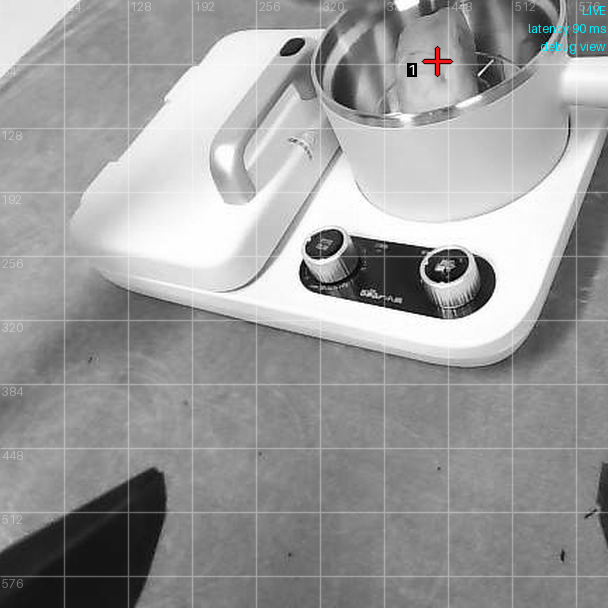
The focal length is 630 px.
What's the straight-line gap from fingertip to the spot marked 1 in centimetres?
32.6 cm.
